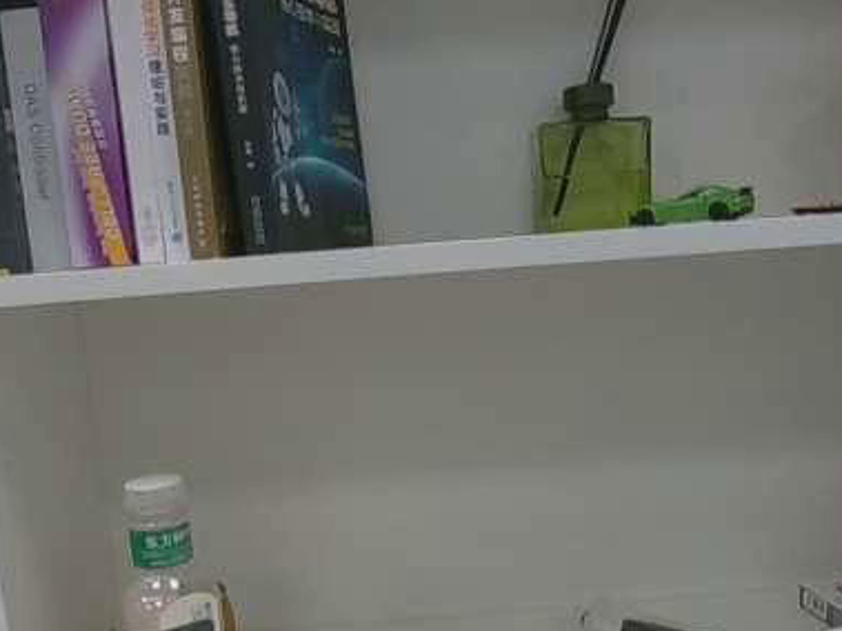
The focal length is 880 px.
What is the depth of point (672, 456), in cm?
79.5
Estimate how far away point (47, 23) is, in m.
0.549
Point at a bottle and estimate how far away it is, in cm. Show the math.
Position in the image: (589, 156)
Endpoints: (536, 157), (649, 157)
Size in pixels = 649 - 536 = 113 px
True size ≈ 9.0 cm
Depth = focal length · true size / size in pixels = 880 · 9.0 / 113 = 70.1 cm
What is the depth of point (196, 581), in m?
0.550
